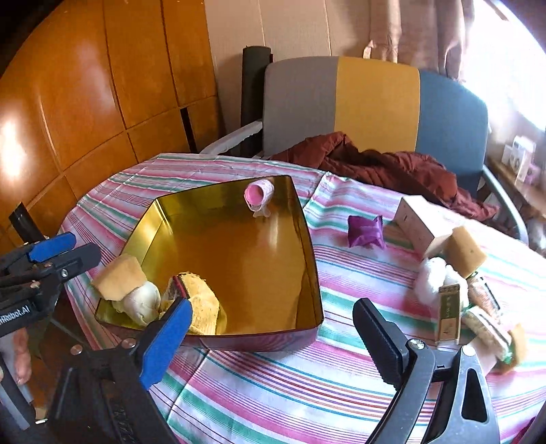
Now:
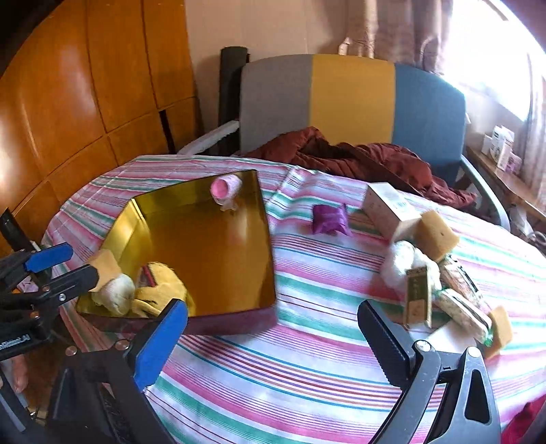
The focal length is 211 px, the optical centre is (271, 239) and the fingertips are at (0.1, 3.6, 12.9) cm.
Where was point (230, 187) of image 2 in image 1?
[265, 193]
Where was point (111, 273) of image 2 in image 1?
[136, 281]
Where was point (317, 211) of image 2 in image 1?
[353, 223]
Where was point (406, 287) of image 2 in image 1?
[439, 305]
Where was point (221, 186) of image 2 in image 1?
[254, 192]
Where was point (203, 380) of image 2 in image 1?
[237, 397]
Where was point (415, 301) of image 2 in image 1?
[448, 319]
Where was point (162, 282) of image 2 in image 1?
[194, 294]
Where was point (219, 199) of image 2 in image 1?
[253, 205]
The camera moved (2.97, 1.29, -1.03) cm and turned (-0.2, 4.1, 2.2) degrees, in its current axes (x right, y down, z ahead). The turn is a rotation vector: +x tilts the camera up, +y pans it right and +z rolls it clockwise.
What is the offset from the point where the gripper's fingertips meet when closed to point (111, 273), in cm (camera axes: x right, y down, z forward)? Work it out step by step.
Match in image 1: (136, 281)
Lens distortion: significant, but it mostly cancels in the depth
With the camera's turn undone = (136, 281) rotated by (0.2, -4.1, -2.2) degrees = (116, 288)
Disparity in y = 288 - 273 = 15 px
Pixels from centre = 288 - 239 = 49 px
Depth = (focal length × move down - pixels from centre × move ahead) / disparity = (211 × 1.29 - 49 × (-1.03)) / 15 = (272.19 - (-50.47)) / 15 = 322.66 / 15 = 21.5 cm
Right of the camera ≈ -21.1 cm
Down from the camera ≈ 4.5 cm
Offset = (right, down, depth) - fingertips = (-21.1, 4.5, 21.5) - (0.1, 3.6, 12.9) = (-21.2, 0.9, 8.6) cm
Between the fingers? no
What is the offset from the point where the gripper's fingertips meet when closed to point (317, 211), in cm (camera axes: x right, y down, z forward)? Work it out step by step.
Match in image 1: (353, 223)
Lens distortion: too large to triangulate
Depth ≈ 31.0 cm
Right of the camera = (x - centre x) × depth / focal length = (317 - 271) × 31.0 / 211 = 6.8 cm
Down from the camera = (y - centre y) × depth / focal length = (211 - 239) × 31.0 / 211 = -4.1 cm
Offset = (right, down, depth) - fingertips = (6.8, -4.1, 31.0) - (0.1, 3.6, 12.9) = (6.7, -7.7, 18.1) cm
Between the fingers? no
